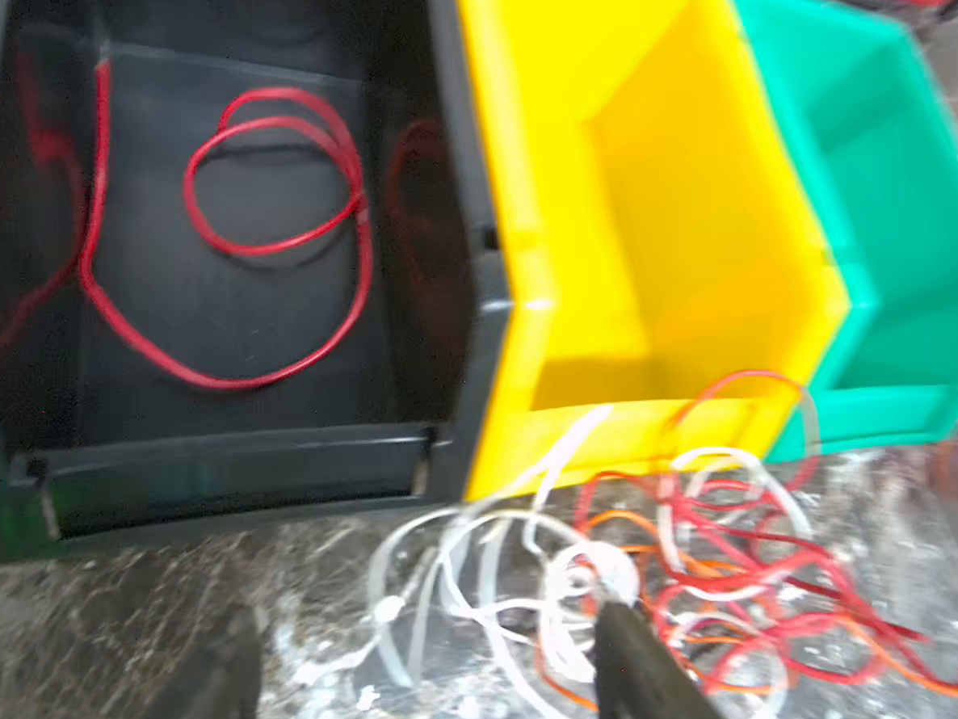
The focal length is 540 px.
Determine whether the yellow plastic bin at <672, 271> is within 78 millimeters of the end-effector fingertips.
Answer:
no
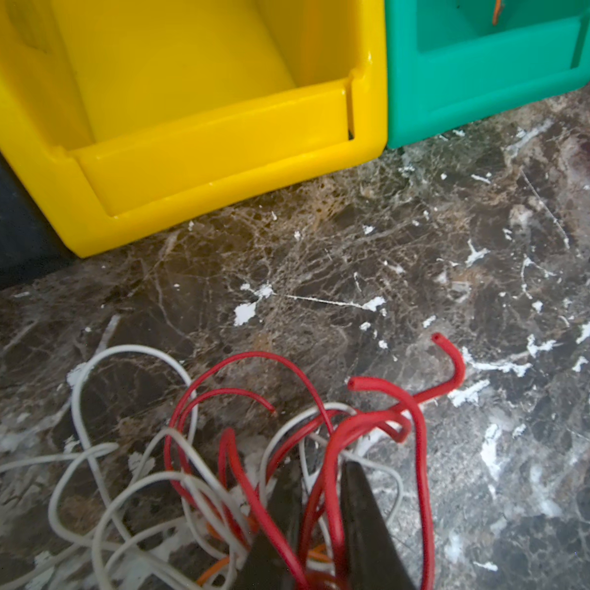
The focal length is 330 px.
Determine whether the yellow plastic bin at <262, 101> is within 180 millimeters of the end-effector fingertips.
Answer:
yes
